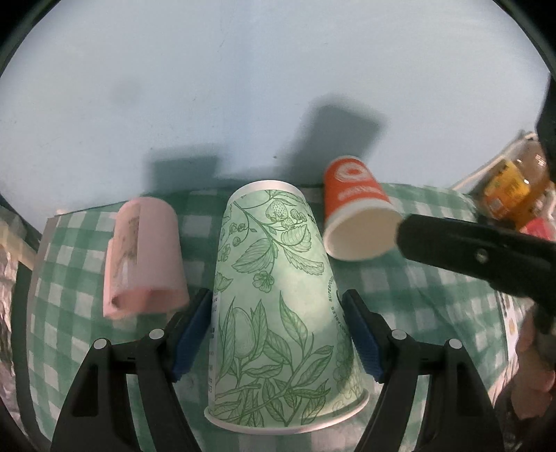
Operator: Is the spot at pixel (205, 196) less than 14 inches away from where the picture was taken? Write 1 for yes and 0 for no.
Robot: 1
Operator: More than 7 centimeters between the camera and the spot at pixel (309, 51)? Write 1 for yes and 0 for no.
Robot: 1
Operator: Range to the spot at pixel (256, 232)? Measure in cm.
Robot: 10.8 centimeters
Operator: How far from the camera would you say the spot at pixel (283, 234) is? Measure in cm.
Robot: 10.8 centimeters
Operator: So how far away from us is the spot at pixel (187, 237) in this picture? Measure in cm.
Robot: 22.8 centimeters
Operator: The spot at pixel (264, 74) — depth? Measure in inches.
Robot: 5.9 inches
